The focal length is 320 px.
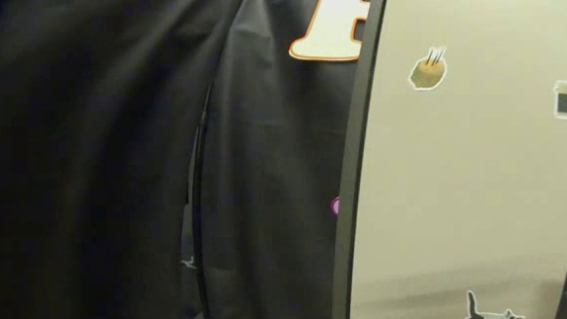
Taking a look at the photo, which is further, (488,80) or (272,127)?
(272,127)

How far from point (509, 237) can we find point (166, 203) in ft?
2.168

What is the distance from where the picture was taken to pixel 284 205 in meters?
0.692

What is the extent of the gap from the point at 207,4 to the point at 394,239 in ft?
2.460

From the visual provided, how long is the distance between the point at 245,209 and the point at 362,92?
488 millimetres

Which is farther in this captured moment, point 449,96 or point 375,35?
point 375,35

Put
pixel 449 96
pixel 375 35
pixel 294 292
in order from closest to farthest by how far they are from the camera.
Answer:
pixel 449 96
pixel 375 35
pixel 294 292

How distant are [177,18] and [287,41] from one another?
0.285 m

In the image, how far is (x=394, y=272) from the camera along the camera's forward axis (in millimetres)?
253

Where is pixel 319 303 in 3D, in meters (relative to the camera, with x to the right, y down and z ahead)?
(0.063, 0.365, 0.646)

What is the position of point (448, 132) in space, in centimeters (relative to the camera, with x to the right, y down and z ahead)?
(13.4, -2.8, 23.5)

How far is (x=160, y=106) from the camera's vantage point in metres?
0.663

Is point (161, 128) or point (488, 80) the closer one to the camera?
point (488, 80)

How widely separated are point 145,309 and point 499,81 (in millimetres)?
788

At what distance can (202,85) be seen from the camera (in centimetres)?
72.8

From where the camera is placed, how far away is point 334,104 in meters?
0.664

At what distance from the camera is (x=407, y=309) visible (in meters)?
0.238

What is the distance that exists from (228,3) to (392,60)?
0.645 metres

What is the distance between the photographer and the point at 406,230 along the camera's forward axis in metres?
0.250

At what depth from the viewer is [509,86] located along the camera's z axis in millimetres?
201

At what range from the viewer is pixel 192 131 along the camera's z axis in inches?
28.37

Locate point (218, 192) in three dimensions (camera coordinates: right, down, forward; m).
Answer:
(-0.154, 0.079, 0.722)

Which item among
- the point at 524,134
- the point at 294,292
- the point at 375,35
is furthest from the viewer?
the point at 294,292
